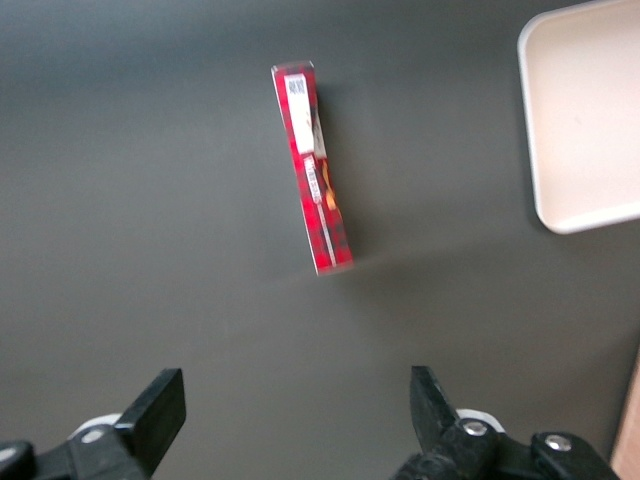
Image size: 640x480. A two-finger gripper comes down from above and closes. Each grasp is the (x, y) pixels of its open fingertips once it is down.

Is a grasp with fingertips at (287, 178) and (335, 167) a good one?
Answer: Yes

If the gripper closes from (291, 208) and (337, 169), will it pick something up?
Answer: Yes

